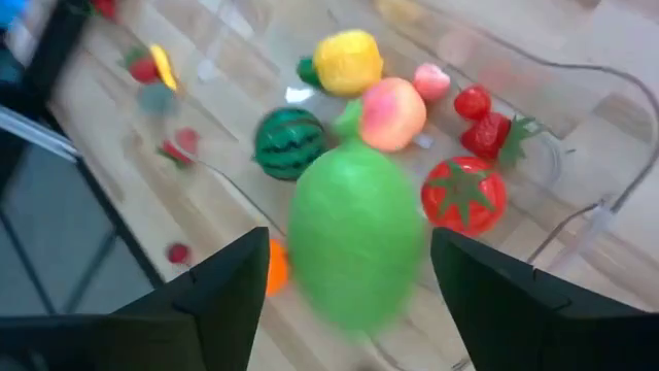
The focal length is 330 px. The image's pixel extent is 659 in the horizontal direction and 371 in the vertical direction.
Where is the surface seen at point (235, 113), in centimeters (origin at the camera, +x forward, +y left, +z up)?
(36.0, 10.0, 7.6)

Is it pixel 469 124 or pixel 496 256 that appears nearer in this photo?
pixel 496 256

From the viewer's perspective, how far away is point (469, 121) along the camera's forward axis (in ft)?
0.850

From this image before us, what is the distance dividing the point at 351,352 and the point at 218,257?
9.81 inches

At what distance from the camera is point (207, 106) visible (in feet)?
1.238

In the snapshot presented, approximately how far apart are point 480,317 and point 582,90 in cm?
22.5

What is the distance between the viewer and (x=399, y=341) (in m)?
0.274

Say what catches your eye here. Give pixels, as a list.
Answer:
- blurred green fruit [355,238]

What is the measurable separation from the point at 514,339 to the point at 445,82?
21.4 centimetres

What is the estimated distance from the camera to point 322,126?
0.288m

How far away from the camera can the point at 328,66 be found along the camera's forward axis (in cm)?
26.5

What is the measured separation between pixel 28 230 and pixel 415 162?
61.9 centimetres

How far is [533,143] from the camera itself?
0.789 feet

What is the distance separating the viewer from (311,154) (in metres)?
0.270

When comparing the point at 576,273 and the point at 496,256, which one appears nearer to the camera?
the point at 496,256

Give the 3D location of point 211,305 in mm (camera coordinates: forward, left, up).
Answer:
(62, 22, -22)

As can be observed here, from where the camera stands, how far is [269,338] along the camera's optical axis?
0.326 meters

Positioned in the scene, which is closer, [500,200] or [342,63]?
[500,200]
